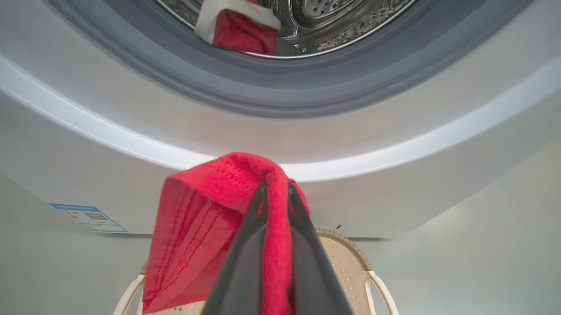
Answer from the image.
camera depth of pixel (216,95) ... 17.1 cm.
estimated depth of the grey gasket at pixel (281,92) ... 17.3 cm.
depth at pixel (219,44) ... 18.1 cm.
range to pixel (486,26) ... 13.1 cm.
